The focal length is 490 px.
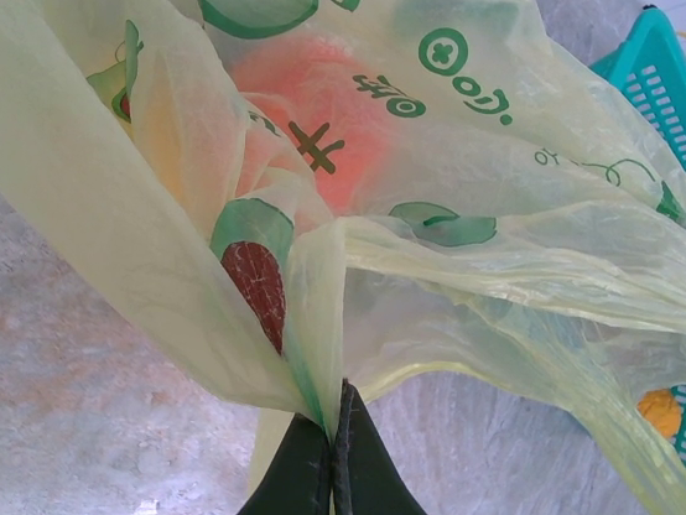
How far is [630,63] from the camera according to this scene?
1.060 feet

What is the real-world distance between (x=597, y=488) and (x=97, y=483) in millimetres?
484

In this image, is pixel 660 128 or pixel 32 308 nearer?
pixel 32 308

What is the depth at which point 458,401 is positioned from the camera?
1.247 ft

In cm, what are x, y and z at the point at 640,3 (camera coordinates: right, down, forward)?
(34.7, -29.7, 56.7)

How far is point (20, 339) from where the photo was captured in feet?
0.687

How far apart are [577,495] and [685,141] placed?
0.342 meters

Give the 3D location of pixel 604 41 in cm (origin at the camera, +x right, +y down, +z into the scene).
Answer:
(27.9, -23.1, 51.9)

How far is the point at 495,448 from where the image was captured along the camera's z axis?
40.8 cm

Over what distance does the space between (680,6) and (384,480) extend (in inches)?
29.95

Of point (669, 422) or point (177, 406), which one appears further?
point (669, 422)

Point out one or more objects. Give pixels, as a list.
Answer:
- plastic bag (450, 168)

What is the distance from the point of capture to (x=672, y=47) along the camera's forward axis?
14.24 inches

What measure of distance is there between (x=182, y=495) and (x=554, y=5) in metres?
0.508

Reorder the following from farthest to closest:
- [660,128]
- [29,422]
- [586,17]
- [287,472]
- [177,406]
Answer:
1. [586,17]
2. [660,128]
3. [177,406]
4. [29,422]
5. [287,472]

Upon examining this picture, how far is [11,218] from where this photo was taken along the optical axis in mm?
207

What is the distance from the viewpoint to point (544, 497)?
1.472 feet

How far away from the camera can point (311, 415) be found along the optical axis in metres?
0.079
